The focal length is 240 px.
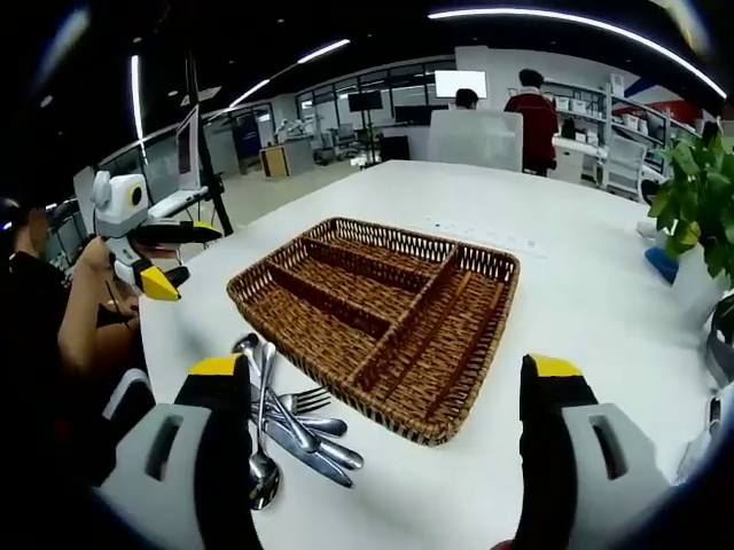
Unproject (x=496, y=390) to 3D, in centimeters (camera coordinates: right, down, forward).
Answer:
(11.6, 13.1, 19.6)

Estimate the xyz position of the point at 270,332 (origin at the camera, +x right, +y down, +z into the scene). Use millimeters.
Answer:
(-118, 81, 237)

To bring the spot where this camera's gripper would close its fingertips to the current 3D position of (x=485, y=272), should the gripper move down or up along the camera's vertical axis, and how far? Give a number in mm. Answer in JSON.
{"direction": "up", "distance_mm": 35}

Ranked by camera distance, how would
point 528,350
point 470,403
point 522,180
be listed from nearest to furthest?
1. point 470,403
2. point 528,350
3. point 522,180

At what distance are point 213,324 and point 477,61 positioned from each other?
210.47 inches

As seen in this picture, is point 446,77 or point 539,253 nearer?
point 539,253

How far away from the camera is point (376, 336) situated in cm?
26.6

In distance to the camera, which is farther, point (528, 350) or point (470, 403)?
point (528, 350)

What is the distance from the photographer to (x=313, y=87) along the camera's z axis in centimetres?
500.9

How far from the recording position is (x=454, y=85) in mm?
2319

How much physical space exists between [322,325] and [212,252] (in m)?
0.454

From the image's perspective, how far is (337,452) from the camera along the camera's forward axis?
0.163m

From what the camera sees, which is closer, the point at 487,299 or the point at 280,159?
the point at 487,299

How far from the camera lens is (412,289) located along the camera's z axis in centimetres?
32.2

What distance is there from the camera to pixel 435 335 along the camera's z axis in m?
0.264

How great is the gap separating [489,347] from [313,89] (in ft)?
22.371

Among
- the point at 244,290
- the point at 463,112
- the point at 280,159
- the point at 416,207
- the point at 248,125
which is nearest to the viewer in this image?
the point at 244,290

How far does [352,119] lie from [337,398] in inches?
236.11

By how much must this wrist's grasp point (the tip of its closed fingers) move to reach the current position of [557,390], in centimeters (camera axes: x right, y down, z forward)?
(5.4, -0.7, -6.6)

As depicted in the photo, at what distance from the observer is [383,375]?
0.228 m

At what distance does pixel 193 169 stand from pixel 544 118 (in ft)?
7.344

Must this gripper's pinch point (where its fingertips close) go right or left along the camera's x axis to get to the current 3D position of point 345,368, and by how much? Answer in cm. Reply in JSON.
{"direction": "left", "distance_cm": 4.7}

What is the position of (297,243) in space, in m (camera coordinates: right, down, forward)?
(-0.144, -0.026, 0.417)

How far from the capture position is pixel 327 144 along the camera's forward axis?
4.978m

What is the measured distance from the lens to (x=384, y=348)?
220mm

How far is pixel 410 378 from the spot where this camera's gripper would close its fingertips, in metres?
0.117

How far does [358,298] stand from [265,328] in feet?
0.444
